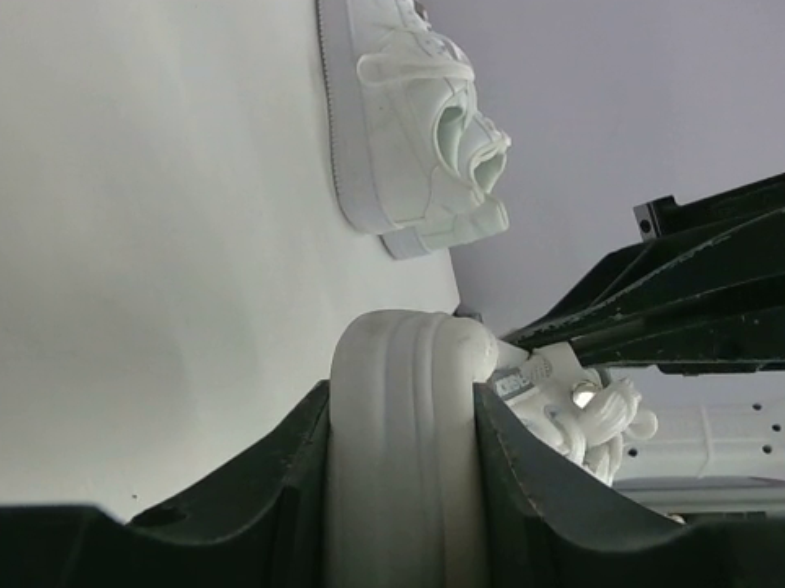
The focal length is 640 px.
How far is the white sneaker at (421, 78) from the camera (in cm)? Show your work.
True size ≈ 12.0 cm
Edges: (328, 87), (472, 74)
Apparent size = √((472 - 328)² + (87 - 74)²) = 145 px
Distance from the camera = focal length · true size / apparent size = 640 · 12.0 / 145 = 53.0 cm
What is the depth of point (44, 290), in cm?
26.2
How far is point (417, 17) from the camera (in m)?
0.549
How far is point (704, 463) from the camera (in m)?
0.502
